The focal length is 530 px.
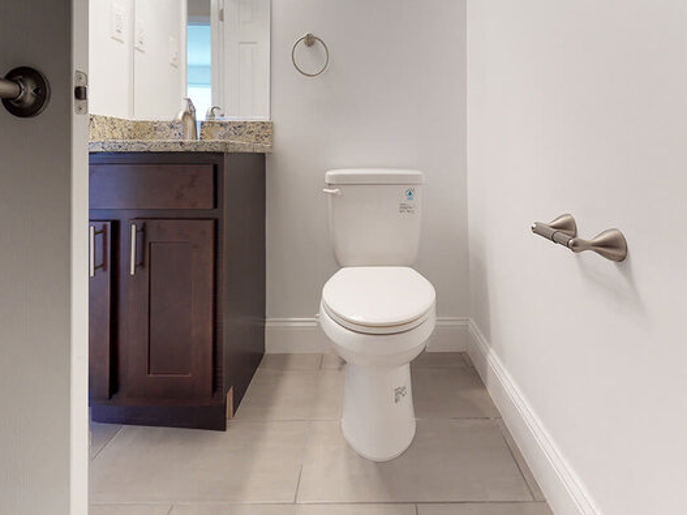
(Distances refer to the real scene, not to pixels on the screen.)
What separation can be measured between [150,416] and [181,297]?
424mm

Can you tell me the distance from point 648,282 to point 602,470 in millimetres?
394

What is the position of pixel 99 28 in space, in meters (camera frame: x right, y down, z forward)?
(-0.85, -0.80, 1.87)

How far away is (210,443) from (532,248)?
1.11m

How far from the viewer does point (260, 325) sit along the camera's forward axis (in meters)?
2.30

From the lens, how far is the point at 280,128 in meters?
2.37

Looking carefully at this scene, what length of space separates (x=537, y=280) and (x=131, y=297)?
46.7 inches

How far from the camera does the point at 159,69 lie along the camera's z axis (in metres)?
2.23

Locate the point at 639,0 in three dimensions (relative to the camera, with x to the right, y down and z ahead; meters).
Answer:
(0.49, -0.42, 0.89)

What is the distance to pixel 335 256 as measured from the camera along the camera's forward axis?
2104 millimetres

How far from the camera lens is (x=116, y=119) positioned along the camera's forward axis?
6.54ft

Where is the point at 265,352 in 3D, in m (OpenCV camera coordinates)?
(-0.36, 0.43, 2.43)

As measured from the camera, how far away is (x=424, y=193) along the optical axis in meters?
2.39

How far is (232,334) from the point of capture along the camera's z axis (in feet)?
5.84

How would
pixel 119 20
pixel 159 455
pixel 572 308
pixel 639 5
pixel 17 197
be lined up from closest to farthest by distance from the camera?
pixel 17 197, pixel 639 5, pixel 572 308, pixel 159 455, pixel 119 20

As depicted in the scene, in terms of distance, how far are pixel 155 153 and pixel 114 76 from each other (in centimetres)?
59

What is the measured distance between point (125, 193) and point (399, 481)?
114cm

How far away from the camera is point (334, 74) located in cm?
236

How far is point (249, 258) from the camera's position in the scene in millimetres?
2064

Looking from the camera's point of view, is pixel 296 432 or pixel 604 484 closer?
pixel 604 484

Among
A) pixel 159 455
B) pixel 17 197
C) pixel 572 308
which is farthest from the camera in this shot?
pixel 159 455

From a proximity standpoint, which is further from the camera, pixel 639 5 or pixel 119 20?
pixel 119 20
